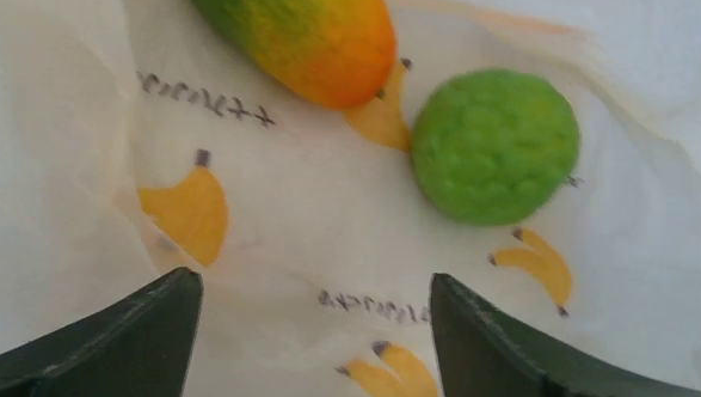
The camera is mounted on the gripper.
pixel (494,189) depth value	24.4 centimeters
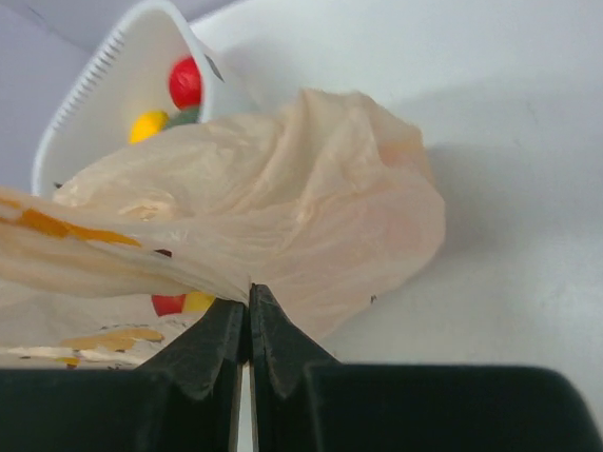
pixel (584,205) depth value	37.5 centimeters
